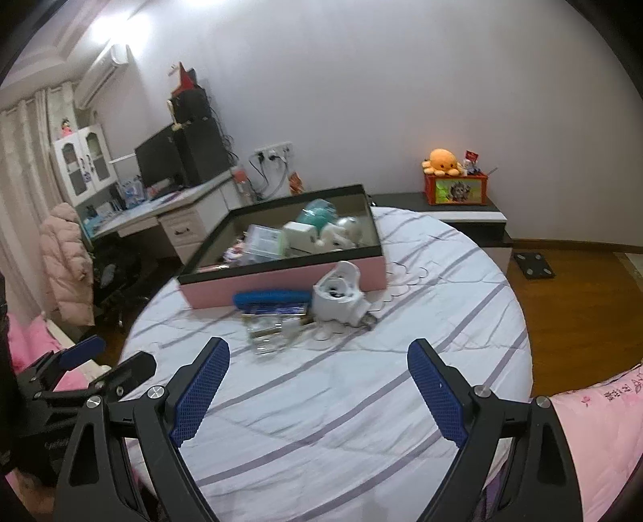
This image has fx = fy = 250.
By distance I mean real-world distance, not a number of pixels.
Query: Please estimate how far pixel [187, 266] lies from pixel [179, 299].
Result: 6.5 centimeters
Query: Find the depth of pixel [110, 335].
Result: 145.7 centimeters
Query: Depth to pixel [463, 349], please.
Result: 19.3 centimeters
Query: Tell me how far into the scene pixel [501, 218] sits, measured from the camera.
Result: 90.7 centimeters
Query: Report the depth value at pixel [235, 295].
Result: 30.8 centimeters
